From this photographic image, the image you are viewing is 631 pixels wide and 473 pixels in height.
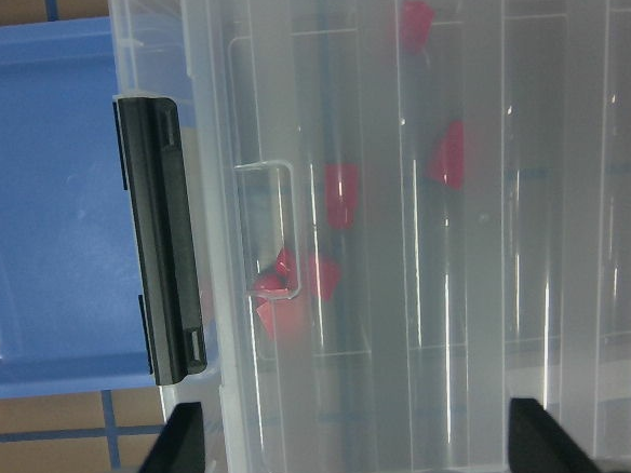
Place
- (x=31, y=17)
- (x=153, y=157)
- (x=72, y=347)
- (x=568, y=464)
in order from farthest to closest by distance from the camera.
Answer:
(x=72, y=347) > (x=31, y=17) > (x=153, y=157) > (x=568, y=464)

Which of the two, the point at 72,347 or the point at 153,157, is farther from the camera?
the point at 72,347

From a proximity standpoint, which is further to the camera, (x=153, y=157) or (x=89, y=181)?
(x=89, y=181)

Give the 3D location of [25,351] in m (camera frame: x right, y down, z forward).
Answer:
(-0.282, 0.112, 0.487)

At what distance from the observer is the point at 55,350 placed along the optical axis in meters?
0.488

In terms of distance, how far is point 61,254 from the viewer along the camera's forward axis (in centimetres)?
46.9

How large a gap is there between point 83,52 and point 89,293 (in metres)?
0.219

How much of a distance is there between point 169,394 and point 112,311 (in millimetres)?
196

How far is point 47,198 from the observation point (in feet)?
1.509

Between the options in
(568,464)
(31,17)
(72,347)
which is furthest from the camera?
(72,347)

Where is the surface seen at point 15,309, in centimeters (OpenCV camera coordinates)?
(-28.7, 7.0, 47.9)

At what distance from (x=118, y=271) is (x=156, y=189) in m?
0.209

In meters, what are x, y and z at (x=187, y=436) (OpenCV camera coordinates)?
(-0.033, 0.051, 0.128)

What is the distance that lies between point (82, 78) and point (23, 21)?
0.069 meters

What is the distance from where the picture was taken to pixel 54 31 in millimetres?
411

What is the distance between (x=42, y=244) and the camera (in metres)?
0.467

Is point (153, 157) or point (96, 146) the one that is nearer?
point (153, 157)

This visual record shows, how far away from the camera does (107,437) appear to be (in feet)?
1.670

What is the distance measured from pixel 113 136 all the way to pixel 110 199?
5.7 cm

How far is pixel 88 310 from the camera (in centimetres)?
48.0

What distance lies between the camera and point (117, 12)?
0.916 ft

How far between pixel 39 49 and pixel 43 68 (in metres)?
0.022

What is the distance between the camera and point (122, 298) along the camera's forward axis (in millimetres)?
478
